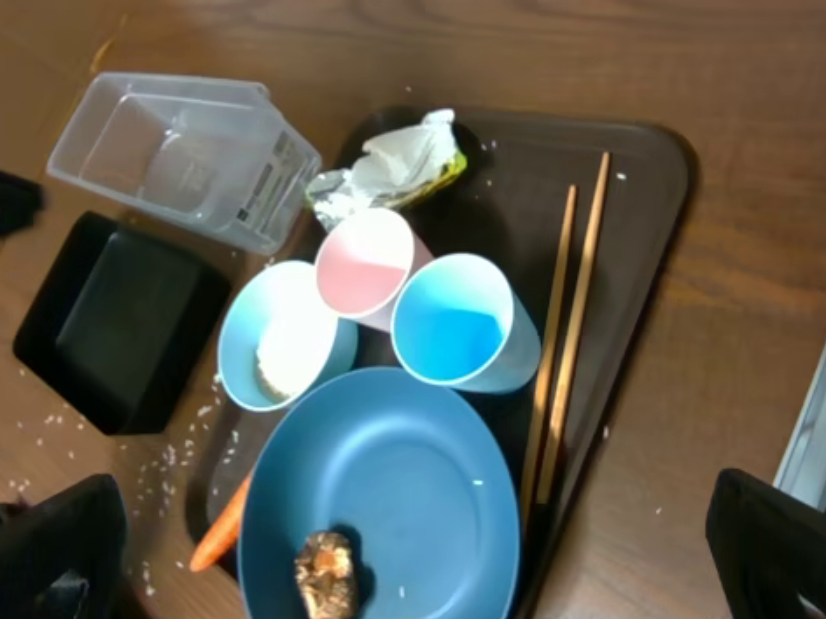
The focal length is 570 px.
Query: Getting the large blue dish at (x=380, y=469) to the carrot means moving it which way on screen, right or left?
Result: Left
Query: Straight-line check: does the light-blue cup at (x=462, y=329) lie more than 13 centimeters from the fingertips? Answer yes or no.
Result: Yes
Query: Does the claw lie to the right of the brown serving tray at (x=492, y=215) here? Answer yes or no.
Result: No
